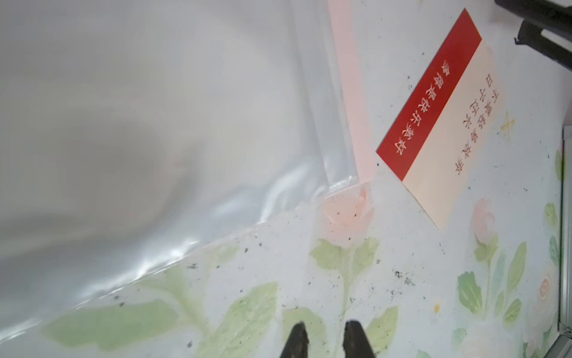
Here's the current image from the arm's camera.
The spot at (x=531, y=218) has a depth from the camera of 29.4 cm.
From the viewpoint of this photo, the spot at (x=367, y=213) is 19.5 cm away.
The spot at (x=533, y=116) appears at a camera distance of 28.1 cm.
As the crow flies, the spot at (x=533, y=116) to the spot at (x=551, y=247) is 15.6 cm.
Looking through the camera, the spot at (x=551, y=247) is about 32.1 cm away.
